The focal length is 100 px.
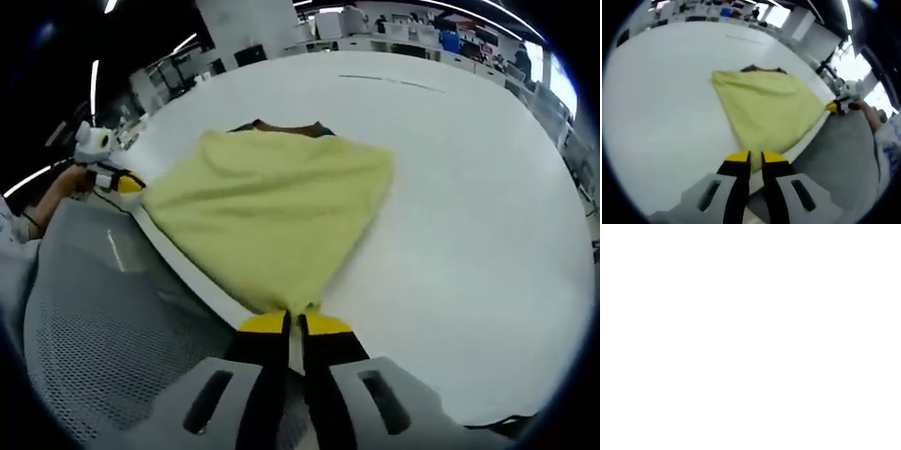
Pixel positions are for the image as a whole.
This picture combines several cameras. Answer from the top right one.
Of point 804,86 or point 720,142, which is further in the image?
point 804,86

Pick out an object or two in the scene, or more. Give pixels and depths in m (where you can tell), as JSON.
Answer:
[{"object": "yellow garment", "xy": [765, 109], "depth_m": 0.192}, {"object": "white table", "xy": [658, 102]}]

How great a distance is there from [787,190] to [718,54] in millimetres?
340

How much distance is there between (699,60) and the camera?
20.9 centimetres

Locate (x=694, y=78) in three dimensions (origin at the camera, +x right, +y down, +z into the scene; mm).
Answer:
(-126, -67, 173)

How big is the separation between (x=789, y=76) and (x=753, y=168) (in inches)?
13.18

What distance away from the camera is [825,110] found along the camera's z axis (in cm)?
34.8

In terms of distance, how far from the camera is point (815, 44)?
10.802 ft

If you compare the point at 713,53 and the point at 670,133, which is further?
the point at 713,53

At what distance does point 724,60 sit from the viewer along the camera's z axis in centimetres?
25.3

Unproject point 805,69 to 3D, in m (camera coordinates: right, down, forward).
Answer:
(0.360, -0.291, 0.604)

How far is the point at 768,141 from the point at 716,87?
0.14 meters

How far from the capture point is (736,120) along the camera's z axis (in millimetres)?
156

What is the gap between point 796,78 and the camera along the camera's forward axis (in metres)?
0.37

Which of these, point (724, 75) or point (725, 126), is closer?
point (725, 126)

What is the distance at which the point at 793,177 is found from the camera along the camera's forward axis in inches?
2.36

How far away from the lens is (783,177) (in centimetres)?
6.2

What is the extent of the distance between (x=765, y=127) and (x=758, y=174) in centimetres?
8.0
